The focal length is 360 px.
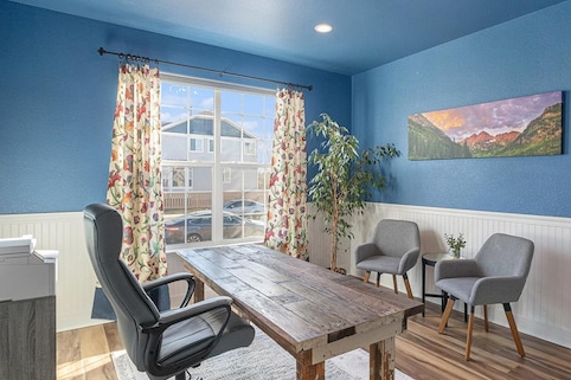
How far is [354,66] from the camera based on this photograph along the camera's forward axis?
4264mm

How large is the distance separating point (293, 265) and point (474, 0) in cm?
235

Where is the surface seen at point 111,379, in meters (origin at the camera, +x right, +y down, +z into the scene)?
(-1.08, 1.20, 2.39)

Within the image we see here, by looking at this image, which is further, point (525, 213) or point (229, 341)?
point (525, 213)

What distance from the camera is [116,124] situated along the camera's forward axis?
321 centimetres

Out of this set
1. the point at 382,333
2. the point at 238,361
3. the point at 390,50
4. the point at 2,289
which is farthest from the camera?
the point at 390,50

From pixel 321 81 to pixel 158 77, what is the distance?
1951 mm

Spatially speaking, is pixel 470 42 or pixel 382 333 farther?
pixel 470 42

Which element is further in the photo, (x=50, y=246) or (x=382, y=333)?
(x=50, y=246)

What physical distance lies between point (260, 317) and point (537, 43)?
2976 millimetres

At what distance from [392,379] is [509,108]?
2469 millimetres

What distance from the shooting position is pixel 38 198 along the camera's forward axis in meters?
3.09

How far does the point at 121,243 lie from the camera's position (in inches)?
59.8

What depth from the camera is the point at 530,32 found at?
9.00 ft

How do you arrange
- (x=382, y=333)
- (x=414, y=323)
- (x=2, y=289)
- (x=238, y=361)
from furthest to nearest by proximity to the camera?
(x=414, y=323), (x=238, y=361), (x=2, y=289), (x=382, y=333)

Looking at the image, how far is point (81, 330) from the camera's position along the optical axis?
10.4ft

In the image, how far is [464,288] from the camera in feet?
8.36

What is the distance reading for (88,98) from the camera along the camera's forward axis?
127 inches

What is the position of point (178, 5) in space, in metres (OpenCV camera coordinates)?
(-0.82, -1.43, 2.84)

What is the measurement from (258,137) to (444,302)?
2.60 m

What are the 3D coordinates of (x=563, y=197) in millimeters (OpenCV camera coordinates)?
(2134, 54, 2575)

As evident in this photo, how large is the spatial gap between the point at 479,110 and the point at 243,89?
2.39 meters

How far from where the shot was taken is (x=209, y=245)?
384 cm
